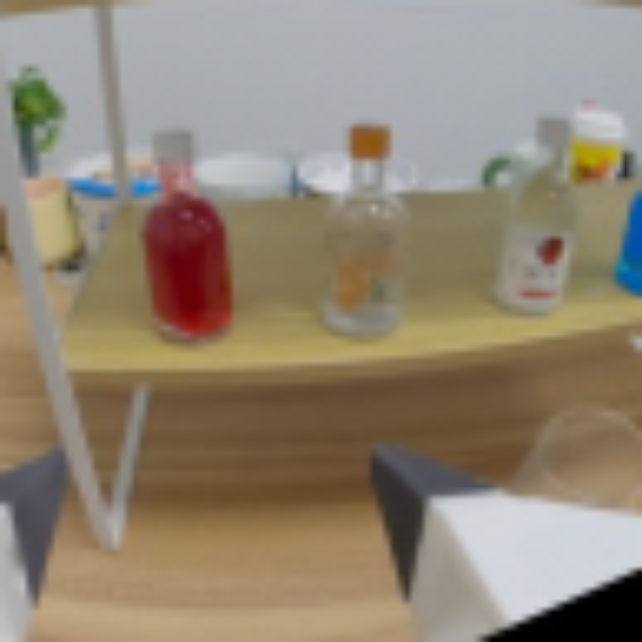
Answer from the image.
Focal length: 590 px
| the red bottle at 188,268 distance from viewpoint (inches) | 10 |
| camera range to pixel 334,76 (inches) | 76 |
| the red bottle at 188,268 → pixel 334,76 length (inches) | 74 |
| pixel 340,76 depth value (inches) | 76 |
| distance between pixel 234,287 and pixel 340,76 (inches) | 72 |
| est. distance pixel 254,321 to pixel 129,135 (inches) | 74 |
